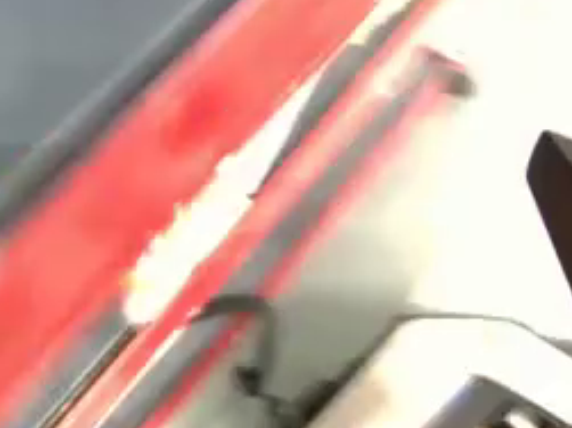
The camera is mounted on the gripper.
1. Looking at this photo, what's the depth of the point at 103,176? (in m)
0.18
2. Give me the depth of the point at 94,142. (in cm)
18
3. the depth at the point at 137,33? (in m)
0.19
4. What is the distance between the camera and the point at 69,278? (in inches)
7
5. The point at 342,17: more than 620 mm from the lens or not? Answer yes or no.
no
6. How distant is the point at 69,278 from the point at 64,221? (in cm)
2
